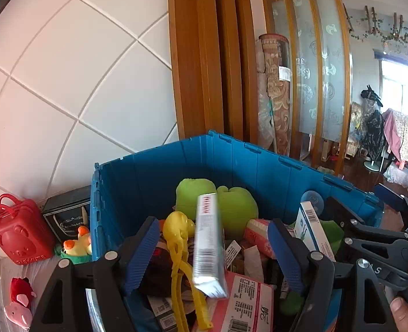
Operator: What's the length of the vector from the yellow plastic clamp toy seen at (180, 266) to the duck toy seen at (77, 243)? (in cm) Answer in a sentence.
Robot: It comes to 46.5 centimeters.
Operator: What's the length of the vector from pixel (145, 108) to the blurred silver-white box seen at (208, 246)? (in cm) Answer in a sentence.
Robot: It comes to 70.4 centimeters.
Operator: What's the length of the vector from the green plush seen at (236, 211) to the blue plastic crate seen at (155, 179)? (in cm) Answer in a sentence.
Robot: It comes to 29.1 centimeters.
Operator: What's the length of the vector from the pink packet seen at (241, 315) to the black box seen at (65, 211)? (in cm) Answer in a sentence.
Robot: It comes to 61.9 centimeters.
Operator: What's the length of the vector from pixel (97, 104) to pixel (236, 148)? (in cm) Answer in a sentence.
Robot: It comes to 55.4 centimeters.
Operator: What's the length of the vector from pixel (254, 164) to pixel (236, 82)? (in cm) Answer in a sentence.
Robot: It comes to 54.2 centimeters.
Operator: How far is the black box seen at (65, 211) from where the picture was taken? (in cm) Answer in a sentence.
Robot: It's roughly 46.5 centimeters from the lens.
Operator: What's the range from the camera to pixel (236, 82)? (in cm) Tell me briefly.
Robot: Close to 78.9 centimeters.
